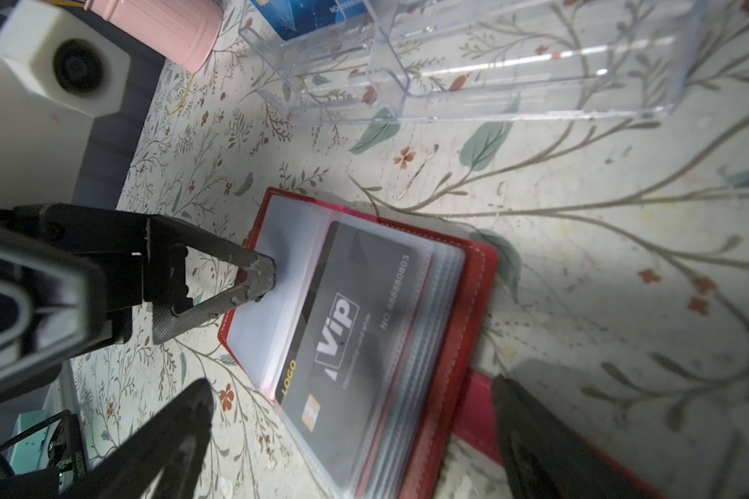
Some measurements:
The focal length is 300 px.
Input: How far ahead, along the approach direction, is the black VIP card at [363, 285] from the gripper fingers? (Unit: inches)
Output: Measured along the approach axis, the fingertips are short of the black VIP card by 1.5 in.
Input: According to the camera on the gripper, do we move up or down to point at the black VIP card?
Output: To point right at the black VIP card, the image-frame shift for the gripper is up.
